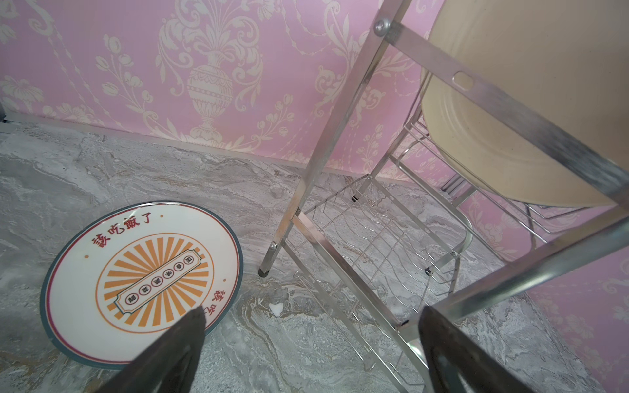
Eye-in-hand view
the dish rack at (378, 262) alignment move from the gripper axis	14 cm right, 25 cm down
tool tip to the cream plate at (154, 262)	29 cm
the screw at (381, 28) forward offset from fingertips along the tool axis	11 cm
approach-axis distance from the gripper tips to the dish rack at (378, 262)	29 cm
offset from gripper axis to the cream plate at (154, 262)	21 cm left, 12 cm down
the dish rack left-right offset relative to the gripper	14 cm right
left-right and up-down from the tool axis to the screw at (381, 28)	5 cm right, 11 cm up
